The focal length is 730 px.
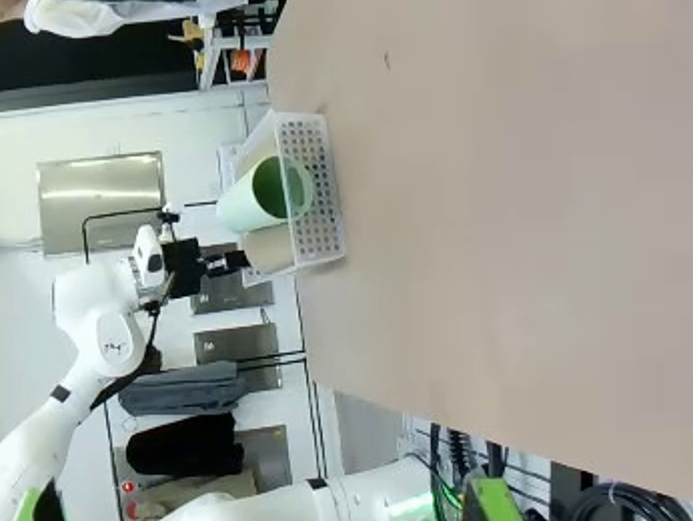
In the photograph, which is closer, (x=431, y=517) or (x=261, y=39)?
(x=431, y=517)

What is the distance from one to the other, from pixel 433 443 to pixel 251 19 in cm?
257.4

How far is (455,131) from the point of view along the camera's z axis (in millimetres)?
581

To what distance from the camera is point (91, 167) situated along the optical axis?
4.225m

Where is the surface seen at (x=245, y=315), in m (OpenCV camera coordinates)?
(-0.597, 0.327, 4.291)

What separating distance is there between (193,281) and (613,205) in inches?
31.73

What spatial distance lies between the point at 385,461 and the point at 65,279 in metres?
2.822

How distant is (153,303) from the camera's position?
107.9 centimetres

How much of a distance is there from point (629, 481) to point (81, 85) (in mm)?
4454

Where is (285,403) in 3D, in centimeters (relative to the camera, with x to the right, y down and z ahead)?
(-35.8, 85.9, 430.9)

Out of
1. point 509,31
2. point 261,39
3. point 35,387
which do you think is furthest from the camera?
point 35,387

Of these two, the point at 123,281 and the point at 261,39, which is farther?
the point at 261,39

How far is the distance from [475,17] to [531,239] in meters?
0.168

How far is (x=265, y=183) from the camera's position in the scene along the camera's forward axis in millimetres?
1010

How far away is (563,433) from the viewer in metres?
0.470

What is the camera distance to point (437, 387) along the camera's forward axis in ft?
2.231

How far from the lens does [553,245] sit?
46.3cm

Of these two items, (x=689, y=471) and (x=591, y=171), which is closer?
(x=689, y=471)

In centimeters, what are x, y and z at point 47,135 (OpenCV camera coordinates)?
(-182.7, -78.5, 418.2)

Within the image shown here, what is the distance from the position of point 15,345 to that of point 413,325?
12.737 ft

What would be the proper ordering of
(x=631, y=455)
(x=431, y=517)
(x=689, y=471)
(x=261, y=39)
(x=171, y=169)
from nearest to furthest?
(x=689, y=471)
(x=631, y=455)
(x=431, y=517)
(x=261, y=39)
(x=171, y=169)

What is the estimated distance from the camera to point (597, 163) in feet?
1.323

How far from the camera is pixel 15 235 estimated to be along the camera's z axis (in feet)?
13.353
